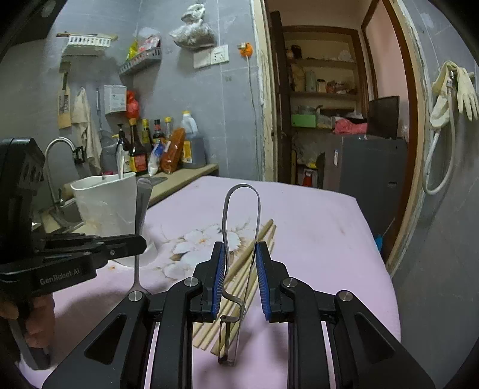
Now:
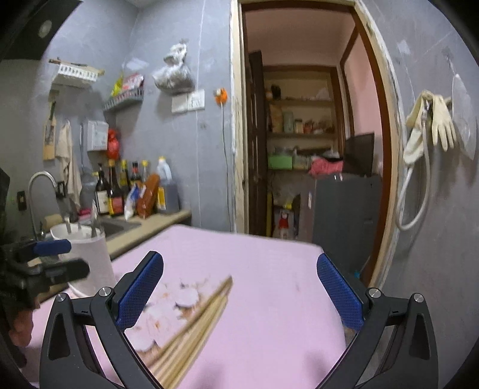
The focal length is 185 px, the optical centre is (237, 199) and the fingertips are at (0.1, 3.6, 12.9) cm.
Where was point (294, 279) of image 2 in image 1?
[338, 223]
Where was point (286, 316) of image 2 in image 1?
[336, 256]
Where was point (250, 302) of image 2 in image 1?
[296, 245]
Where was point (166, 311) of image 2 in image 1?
[204, 257]
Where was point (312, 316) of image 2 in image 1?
[360, 257]
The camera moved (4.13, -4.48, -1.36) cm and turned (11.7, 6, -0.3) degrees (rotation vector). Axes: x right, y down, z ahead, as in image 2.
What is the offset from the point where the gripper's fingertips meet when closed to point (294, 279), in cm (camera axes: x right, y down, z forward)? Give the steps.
Same point in image 1: (338, 223)
Lens distortion: too large to triangulate
Depth ≈ 31.4 cm
Right of the camera ≈ 10.8 cm
Down from the camera ≈ 15.1 cm
From the fingertips = (right, down, depth) - fingertips = (10.8, 15.1, 31.4) - (0.1, 3.6, 12.9) = (10.7, 11.5, 18.5) cm
Between the fingers? no
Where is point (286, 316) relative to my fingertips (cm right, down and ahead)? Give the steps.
Same point in image 1: (336, 256)
Lens distortion: too large to triangulate
Depth ≈ 22.6 cm
Right of the camera ≈ 7.2 cm
Down from the camera ≈ 17.2 cm
From the fingertips = (right, down, depth) - fingertips = (7.2, 17.2, 22.6) - (0.1, 3.6, 12.9) = (7.1, 13.6, 9.7) cm
Between the fingers? no
